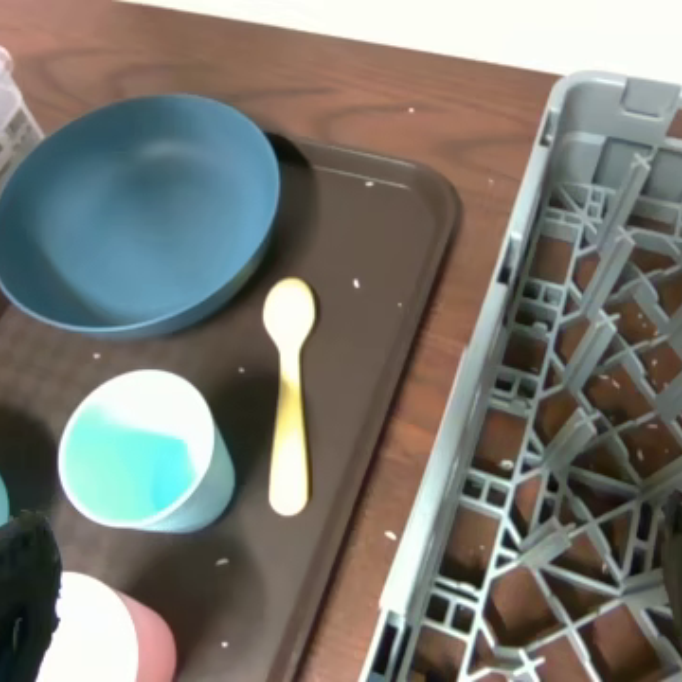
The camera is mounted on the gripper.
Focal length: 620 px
If this shot were printed on clear film and looked at from the back, would the yellow spoon seen at [288, 313] appear on the left or right of the light blue cup seen at [146, 463]?
Left
Swiping the yellow spoon seen at [288, 313] away from the gripper: left or right, from the camera's view?
Left
Would you be wrong to say the pink cup seen at [112, 641] is in neither the centre nor the left of the picture?
Yes
If the light blue cup seen at [146, 463] were pushed a little toward the right edge of the frame, would it get farther from the centre?
No
